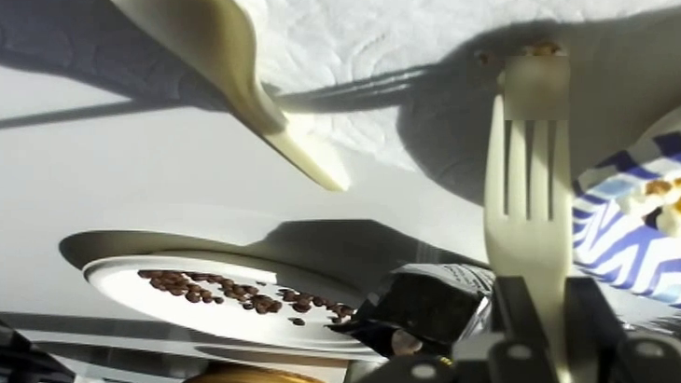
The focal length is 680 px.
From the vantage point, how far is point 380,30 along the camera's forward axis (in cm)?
19.1

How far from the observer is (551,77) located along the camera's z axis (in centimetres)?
18.0

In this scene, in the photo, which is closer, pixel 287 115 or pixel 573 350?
pixel 573 350

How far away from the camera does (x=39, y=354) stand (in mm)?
1990

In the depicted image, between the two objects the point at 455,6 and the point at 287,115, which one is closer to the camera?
the point at 455,6

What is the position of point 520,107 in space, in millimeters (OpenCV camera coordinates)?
(48, -23, 181)

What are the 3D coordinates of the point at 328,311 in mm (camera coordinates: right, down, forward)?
(-9, 92, 522)

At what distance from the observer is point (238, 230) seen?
381mm

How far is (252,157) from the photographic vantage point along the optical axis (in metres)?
0.288

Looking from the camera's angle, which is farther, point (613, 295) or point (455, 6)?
point (613, 295)

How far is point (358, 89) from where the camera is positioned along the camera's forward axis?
0.729 ft

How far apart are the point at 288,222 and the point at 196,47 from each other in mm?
159

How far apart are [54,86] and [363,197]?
127mm

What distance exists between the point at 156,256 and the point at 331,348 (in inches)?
8.28

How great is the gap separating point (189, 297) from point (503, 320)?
42.3 centimetres

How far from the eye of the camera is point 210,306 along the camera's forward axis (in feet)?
1.802

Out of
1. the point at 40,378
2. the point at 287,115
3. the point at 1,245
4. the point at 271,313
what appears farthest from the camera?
the point at 40,378

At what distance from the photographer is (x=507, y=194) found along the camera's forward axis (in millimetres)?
175

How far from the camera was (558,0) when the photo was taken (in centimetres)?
16.7

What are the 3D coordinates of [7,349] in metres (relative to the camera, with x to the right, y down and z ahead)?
(-0.911, 0.443, 1.996)

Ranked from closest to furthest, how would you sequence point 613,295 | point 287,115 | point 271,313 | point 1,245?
point 287,115, point 613,295, point 1,245, point 271,313

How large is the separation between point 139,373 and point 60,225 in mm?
841

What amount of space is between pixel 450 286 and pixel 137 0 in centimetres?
17.9
